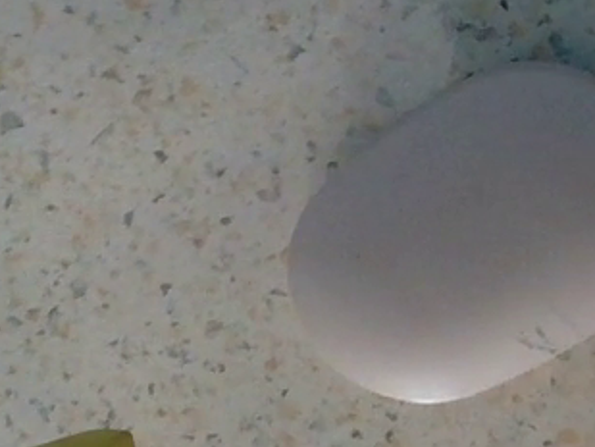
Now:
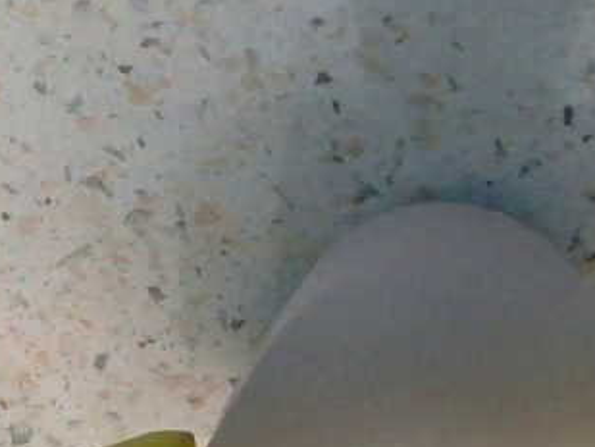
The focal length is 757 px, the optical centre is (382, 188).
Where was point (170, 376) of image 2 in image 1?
[178, 224]
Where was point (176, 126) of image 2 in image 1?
[160, 22]
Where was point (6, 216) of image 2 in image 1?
[54, 111]
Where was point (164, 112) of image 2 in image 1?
[151, 13]
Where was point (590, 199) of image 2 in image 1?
[457, 29]
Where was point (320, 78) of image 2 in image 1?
out of view
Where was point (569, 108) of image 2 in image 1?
out of view
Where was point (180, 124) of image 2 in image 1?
[162, 20]
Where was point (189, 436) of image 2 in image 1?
on the gripper
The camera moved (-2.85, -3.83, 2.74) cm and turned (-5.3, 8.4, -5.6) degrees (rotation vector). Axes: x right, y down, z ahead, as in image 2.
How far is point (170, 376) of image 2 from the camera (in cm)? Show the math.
Same point in image 1: (178, 224)
Lens distortion: small
Corrected for the turn = (178, 224) rotated by (5.3, -8.4, 5.6) degrees = (54, 127)
Disparity in y = 127 − 376 = -249 px
Pixels from centre = 127 − 188 = -61 px
Depth = (focal length × move down − pixels from centre × move ahead) / disparity = (757 × (-3.83) − (-61) × 2.74) / (-249) = (-2899.31 − (-167.14)) / (-249) = -2732.17 / (-249) = 11.0 cm
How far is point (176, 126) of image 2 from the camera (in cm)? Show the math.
Same point in image 1: (160, 22)
Lens distortion: small
Corrected for the turn = (160, 22) rotated by (5.3, -8.4, 5.6) degrees = (48, -93)
Disparity in y = -93 − 126 = -219 px
Pixels from centre = -93 − 188 = -281 px
Depth = (focal length × move down − pixels from centre × move ahead) / disparity = (757 × (-3.83) − (-281) × 2.74) / (-219) = (-2899.31 − (-769.94)) / (-219) = -2129.37 / (-219) = 9.7 cm
